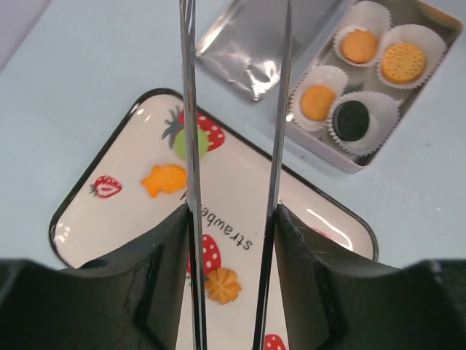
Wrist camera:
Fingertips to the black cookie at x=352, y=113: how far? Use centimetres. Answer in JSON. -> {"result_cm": 23.5}
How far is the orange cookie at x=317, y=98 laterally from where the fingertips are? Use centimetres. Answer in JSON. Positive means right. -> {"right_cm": 10.3}
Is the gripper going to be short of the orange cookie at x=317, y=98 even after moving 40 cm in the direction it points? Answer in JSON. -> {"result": false}
